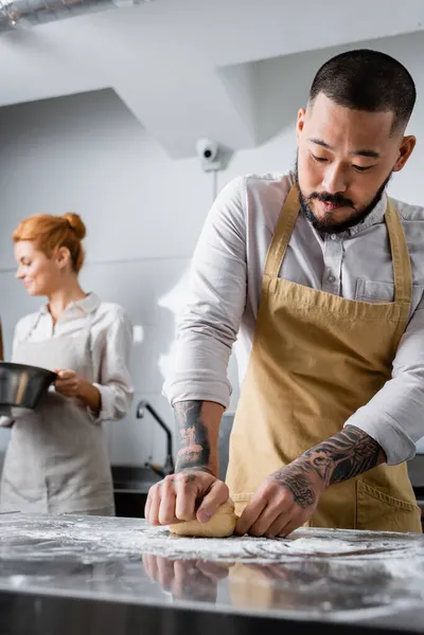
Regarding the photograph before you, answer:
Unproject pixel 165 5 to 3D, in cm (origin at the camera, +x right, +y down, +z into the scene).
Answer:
(-14, -97, 232)

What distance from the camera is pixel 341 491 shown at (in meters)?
1.30

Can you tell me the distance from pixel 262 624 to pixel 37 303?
312 centimetres

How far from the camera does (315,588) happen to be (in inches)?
23.5

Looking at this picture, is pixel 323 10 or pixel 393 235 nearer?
pixel 393 235

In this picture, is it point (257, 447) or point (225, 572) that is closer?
point (225, 572)

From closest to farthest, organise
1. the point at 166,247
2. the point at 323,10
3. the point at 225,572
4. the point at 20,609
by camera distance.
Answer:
1. the point at 20,609
2. the point at 225,572
3. the point at 323,10
4. the point at 166,247

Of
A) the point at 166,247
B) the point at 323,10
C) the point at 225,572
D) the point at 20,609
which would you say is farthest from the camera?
the point at 166,247

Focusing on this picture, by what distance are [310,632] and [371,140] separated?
93 cm

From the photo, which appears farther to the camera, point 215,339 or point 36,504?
point 36,504

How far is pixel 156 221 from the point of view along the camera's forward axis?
130 inches

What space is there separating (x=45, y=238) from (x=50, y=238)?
18mm

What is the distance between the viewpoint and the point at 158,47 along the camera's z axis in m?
2.52

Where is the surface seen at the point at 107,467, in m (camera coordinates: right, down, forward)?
(-0.34, 0.48, 2.41)

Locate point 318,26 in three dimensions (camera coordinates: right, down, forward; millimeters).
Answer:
(335, -915, 2355)

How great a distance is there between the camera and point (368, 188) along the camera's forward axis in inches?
51.5

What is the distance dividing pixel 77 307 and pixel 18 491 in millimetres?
643

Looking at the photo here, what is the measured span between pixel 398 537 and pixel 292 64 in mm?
2514

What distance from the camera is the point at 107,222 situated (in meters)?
3.43

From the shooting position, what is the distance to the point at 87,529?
104 centimetres

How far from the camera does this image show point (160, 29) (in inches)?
95.6

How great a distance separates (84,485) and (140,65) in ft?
4.77

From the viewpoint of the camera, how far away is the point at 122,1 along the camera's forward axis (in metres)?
2.17
